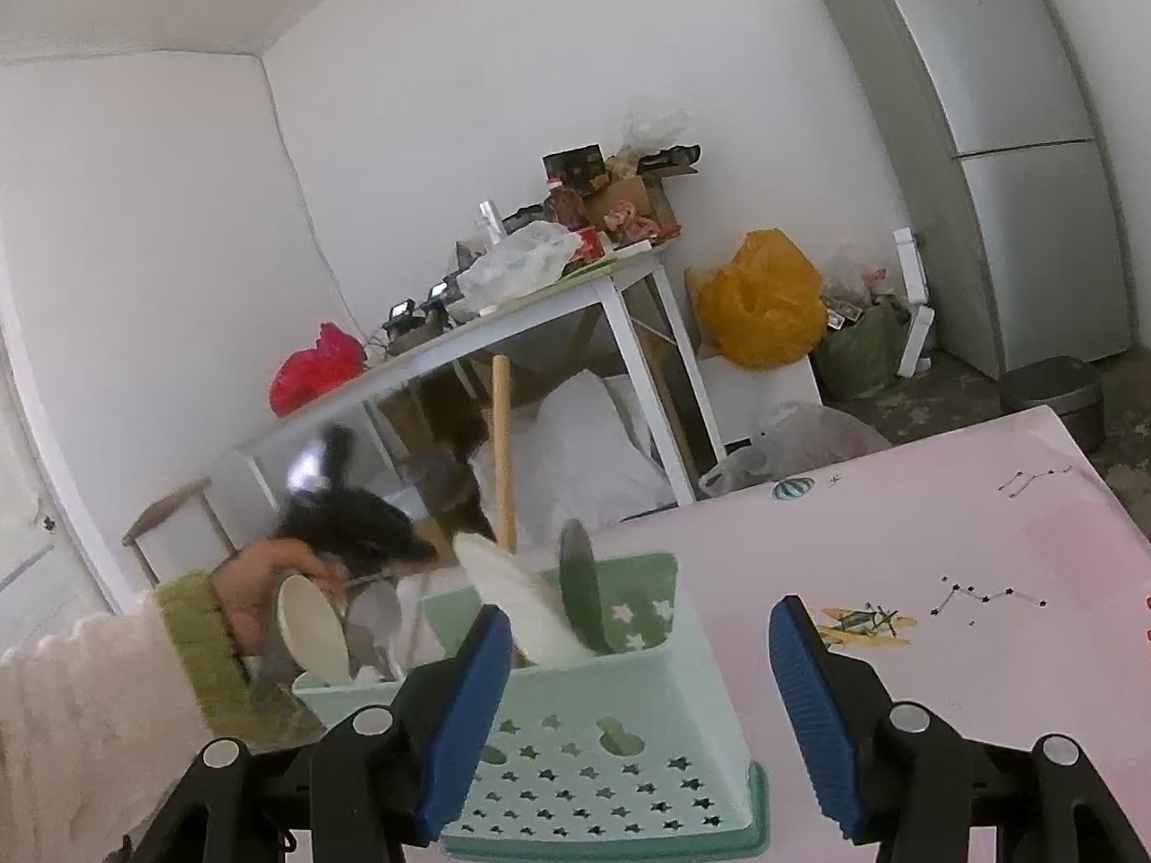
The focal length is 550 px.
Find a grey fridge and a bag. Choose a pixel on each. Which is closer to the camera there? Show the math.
Grey fridge: at (957, 95), depth ~ 108.1 cm
Bag: at (764, 313), depth ~ 156.5 cm
Comparison: 108.1 < 156.5
Closer: grey fridge
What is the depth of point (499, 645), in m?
0.111
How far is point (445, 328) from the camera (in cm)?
134.3
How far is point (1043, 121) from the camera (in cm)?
103.5
